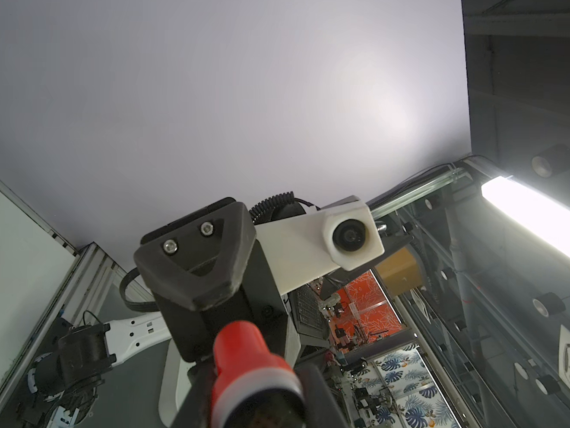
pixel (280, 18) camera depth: 0.541 m
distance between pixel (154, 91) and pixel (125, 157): 0.153 m
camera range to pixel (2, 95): 0.509 m
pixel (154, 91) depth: 0.560 m
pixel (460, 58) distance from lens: 0.639 m
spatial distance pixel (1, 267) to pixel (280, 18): 0.658 m
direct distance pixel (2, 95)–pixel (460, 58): 0.912 m
